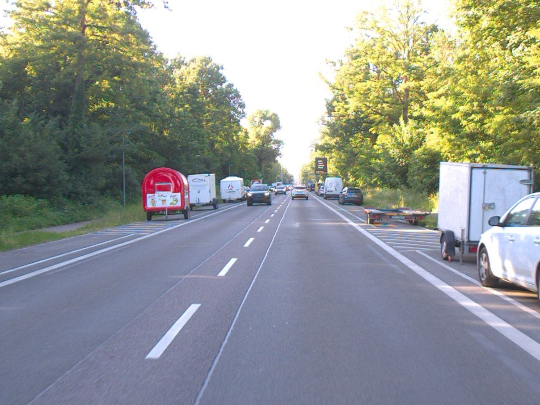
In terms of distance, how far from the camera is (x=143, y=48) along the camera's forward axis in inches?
1663

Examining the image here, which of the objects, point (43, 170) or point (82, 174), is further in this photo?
point (82, 174)

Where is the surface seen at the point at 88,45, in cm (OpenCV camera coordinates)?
(-987, -818, 3979)

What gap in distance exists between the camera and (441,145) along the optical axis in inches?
2049

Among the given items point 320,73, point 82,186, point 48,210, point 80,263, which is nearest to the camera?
point 80,263

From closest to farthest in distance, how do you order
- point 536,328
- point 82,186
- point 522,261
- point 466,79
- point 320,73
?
point 536,328 → point 522,261 → point 466,79 → point 82,186 → point 320,73

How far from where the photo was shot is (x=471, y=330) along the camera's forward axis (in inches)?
306

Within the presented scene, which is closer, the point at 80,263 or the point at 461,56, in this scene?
the point at 80,263

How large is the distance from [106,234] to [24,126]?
53.2 ft

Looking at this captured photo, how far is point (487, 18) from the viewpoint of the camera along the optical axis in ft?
90.6

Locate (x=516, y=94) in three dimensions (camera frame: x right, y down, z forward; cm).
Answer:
(1053, -441, 3017)

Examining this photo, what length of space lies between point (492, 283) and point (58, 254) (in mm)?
11330

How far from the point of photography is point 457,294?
10.4 metres

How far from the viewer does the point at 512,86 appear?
90.7 feet

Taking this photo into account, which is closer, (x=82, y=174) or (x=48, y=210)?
(x=48, y=210)

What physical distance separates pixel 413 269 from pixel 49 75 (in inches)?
1482

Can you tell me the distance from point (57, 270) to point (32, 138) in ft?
78.6

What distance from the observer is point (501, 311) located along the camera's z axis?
8951mm

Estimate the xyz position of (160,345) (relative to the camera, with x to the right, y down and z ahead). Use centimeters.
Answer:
(-105, 131, 707)

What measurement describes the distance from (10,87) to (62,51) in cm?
685

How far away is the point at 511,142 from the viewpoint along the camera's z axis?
113ft

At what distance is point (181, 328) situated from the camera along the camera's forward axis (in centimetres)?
788

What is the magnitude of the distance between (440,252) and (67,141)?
33.3 m
